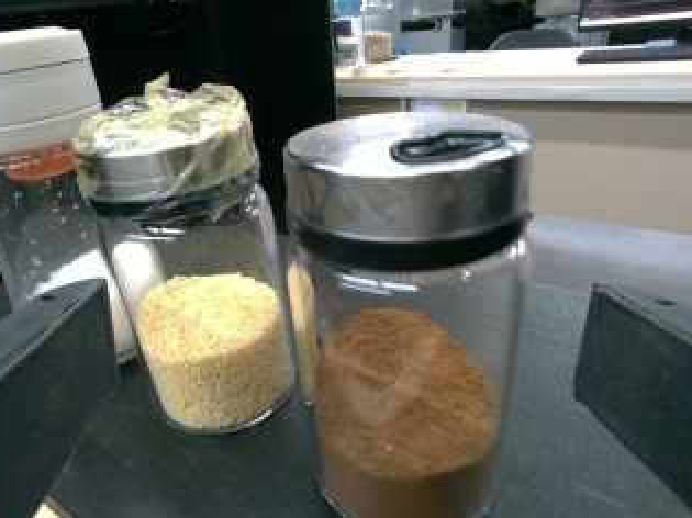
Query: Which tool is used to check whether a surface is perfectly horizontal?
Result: A spirit level
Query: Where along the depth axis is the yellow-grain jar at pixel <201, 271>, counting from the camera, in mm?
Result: Close to 143 millimeters.
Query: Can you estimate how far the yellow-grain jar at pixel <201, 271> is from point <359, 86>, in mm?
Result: Somewhere around 1659 millimeters.
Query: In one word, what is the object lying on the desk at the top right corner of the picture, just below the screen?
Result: Keyboard
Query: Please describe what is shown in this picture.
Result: Several clear jars holding powdered or granular contents stand on a dark surface between two dark gripper fingers, with a desk in the background.
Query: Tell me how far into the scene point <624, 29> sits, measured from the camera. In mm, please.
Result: It's about 1620 millimeters away.
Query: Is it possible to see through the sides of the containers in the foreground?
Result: Yes, their sides are transparent.
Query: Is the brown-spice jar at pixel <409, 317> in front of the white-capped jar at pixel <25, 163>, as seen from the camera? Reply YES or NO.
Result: YES
